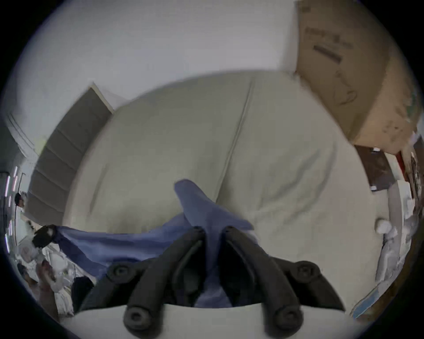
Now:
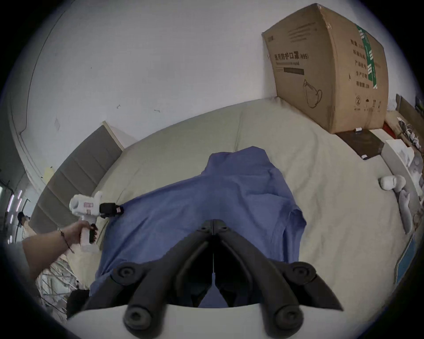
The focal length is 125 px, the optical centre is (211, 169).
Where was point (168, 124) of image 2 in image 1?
[164, 83]
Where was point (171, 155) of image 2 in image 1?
[161, 127]
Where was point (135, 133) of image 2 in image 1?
[126, 92]
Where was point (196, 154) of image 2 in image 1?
[189, 131]
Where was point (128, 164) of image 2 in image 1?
[116, 132]
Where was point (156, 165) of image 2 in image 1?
[142, 138]
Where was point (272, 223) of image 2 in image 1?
hidden
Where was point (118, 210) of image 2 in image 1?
moved
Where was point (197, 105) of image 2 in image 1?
[199, 65]
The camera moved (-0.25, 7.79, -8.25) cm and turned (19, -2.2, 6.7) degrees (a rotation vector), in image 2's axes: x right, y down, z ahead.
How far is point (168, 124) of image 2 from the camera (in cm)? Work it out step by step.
In image 1: (164, 83)
Lens distortion: too large to triangulate
Depth ~ 96.9 cm
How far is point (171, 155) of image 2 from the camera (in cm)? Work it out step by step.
In image 1: (161, 127)
Lens distortion: too large to triangulate
Depth ~ 55.3 cm
